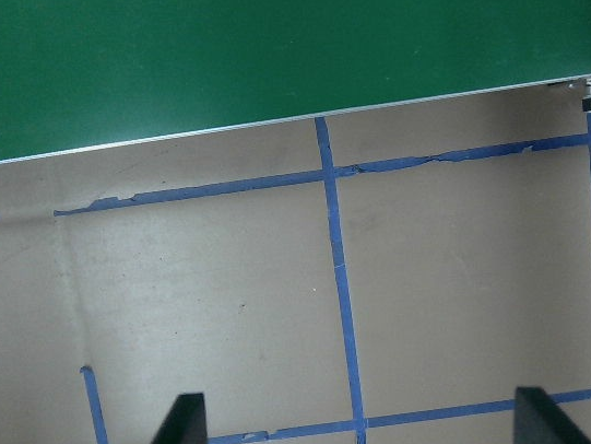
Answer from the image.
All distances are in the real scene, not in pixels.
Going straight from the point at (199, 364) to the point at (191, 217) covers 13.9 centimeters.
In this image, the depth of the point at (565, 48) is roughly 35.9 centimeters.
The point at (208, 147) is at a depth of 45.2 centimeters.
